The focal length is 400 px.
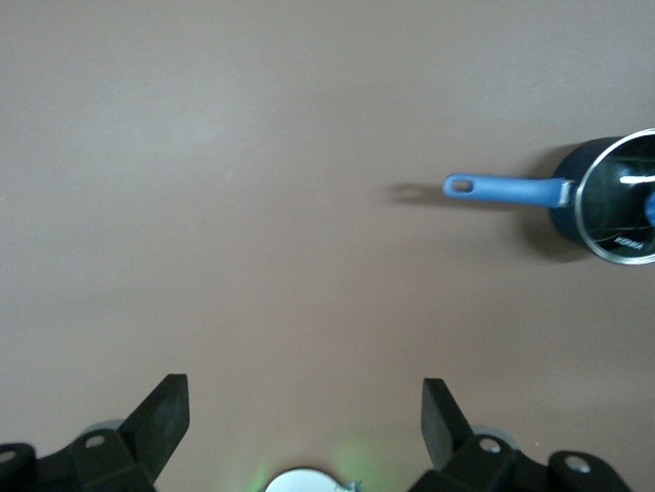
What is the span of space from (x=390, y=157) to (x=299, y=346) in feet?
1.086

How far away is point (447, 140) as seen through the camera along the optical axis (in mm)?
568

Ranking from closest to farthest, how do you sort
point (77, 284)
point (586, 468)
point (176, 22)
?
point (586, 468) < point (176, 22) < point (77, 284)

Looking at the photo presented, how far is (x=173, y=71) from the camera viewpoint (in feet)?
1.800

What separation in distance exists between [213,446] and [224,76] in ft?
1.997

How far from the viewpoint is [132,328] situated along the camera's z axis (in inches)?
25.30

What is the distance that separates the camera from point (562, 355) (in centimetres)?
64.6

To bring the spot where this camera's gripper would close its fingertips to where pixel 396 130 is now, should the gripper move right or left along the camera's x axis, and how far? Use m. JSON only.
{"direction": "right", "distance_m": 0.104}

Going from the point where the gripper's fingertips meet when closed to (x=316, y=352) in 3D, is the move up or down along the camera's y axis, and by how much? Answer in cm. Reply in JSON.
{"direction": "down", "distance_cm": 10.4}

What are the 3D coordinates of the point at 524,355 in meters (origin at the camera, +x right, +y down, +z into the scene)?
(0.318, 0.172, 0.647)

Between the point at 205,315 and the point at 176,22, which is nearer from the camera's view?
the point at 176,22

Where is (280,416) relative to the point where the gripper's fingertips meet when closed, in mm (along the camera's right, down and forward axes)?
(-75, 223, 516)

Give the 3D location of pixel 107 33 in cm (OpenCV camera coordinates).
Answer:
(-30.5, -29.7, 53.8)

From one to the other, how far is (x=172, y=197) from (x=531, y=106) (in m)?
0.536

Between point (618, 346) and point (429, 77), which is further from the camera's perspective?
point (618, 346)

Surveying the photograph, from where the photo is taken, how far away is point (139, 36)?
53.8cm

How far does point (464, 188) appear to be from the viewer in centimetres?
50.8

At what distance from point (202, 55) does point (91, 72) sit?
0.519 ft

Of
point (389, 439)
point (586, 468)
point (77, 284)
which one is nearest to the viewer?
point (586, 468)

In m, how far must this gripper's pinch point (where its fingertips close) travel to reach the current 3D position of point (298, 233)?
0.448

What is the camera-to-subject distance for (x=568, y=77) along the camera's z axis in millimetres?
546

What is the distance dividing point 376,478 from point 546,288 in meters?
0.442

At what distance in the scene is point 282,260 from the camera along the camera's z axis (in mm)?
613

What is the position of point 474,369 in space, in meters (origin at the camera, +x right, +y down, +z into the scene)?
(0.238, 0.197, 0.654)

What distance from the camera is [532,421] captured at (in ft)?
2.219

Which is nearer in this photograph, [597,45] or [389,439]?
[597,45]

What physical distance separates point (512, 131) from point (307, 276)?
0.367m
